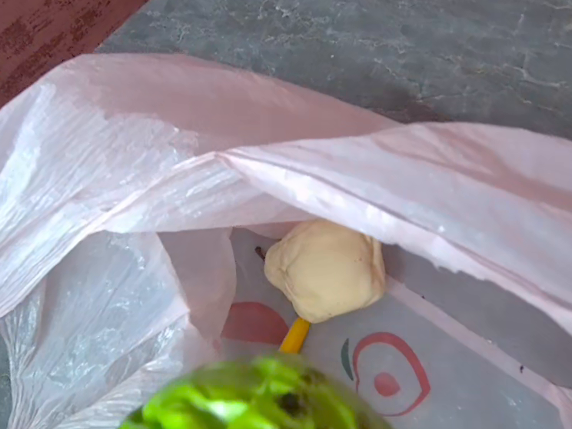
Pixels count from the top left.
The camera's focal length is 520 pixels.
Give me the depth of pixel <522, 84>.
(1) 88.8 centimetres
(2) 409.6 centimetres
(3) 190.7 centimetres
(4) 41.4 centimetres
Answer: 4
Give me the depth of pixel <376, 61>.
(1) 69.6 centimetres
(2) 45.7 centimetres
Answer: 2
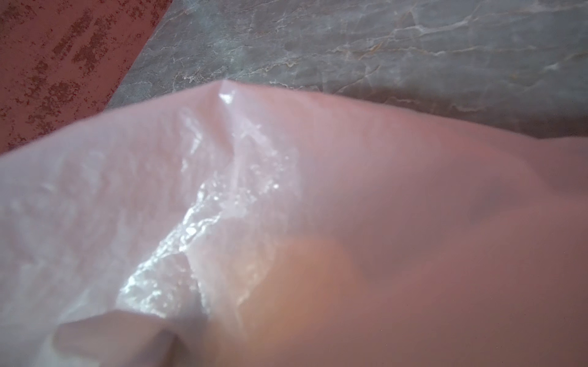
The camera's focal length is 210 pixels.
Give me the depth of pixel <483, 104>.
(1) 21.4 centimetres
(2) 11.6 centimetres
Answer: 2
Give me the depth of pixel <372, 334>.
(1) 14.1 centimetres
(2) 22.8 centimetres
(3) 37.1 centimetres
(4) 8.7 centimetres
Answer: 4
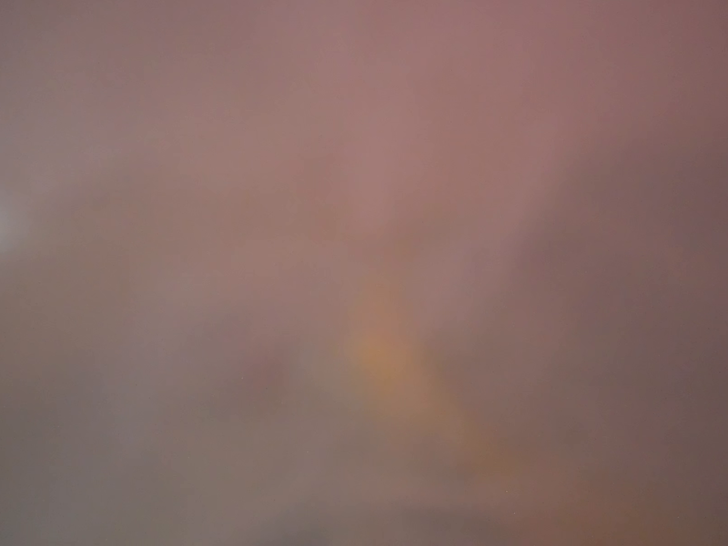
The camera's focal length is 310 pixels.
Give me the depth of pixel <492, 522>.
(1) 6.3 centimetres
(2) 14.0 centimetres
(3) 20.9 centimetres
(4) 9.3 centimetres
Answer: 1
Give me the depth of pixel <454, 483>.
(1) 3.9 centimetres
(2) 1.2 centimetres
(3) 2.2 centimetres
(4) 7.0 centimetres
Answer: 4
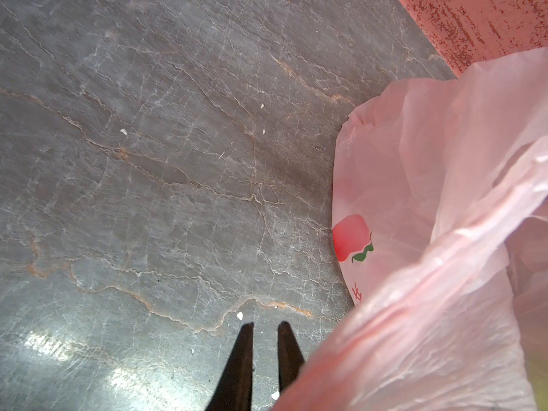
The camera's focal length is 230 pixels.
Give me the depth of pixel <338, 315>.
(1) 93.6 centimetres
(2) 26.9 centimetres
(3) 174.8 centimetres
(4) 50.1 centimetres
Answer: 2
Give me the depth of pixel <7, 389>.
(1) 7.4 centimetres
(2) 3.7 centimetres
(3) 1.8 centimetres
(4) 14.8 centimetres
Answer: 4
